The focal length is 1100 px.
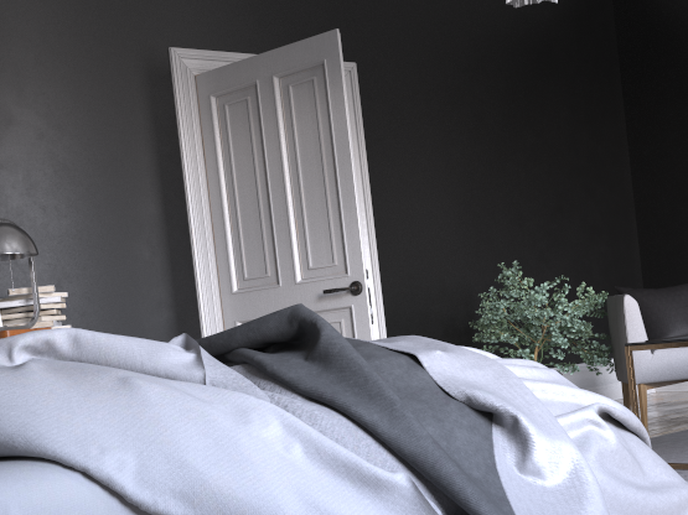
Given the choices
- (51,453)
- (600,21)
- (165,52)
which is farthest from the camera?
(600,21)

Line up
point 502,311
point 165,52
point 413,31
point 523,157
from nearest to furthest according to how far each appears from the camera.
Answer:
point 165,52 < point 502,311 < point 413,31 < point 523,157

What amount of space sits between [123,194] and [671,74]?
4.68 meters

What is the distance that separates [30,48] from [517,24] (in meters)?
3.90

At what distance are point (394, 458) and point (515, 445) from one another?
0.29m

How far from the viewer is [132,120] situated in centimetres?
636

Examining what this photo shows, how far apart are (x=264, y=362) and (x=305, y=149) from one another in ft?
12.8

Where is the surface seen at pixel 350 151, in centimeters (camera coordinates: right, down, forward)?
(3, -56, 596)

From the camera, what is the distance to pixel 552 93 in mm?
8606

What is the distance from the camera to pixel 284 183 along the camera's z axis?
623 centimetres

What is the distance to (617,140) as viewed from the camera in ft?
29.6

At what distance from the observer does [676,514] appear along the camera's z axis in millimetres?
2406

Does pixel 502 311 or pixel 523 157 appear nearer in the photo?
pixel 502 311

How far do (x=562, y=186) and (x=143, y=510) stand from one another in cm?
702

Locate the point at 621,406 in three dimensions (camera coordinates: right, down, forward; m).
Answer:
(0.65, 0.35, 2.55)

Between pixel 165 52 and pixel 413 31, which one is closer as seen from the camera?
pixel 165 52

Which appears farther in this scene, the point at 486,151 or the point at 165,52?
the point at 486,151

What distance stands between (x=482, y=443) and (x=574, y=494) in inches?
8.2

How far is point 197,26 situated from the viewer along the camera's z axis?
6.71 metres

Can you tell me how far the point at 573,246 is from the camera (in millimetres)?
8551

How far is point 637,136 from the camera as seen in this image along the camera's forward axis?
29.6 ft

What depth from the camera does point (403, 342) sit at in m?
2.66

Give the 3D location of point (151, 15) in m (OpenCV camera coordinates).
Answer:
(-1.11, -1.40, 6.53)
